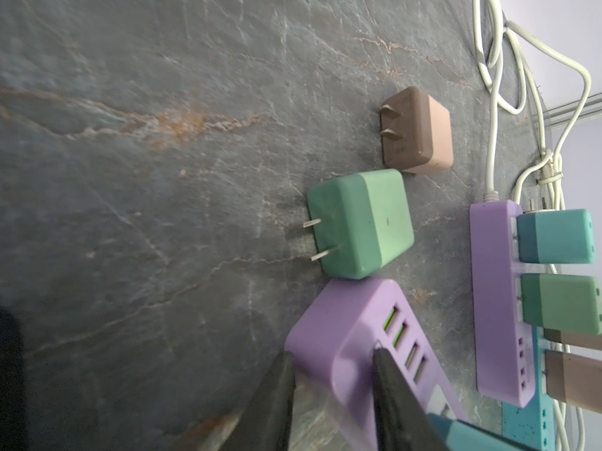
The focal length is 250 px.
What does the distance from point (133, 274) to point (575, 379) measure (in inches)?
13.87

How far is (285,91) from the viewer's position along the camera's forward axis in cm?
12.0

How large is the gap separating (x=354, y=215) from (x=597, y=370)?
0.290 m

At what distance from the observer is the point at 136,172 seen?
87mm

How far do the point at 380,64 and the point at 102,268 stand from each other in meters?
0.180

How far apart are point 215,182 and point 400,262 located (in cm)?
12.1

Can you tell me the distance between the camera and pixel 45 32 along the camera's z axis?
0.078m

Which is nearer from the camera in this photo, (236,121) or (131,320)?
(131,320)

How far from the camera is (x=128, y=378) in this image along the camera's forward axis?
0.082 meters

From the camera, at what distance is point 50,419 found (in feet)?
0.240

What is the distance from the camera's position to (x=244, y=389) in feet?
0.328

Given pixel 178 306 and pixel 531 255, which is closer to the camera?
pixel 178 306

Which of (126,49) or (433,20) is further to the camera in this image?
(433,20)

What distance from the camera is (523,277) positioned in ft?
0.666

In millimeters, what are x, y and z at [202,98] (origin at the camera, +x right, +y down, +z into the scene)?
(-36, -45, 99)

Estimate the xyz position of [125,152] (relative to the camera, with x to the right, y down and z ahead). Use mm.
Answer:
(-54, -21, 86)

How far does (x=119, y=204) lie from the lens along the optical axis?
0.084 m
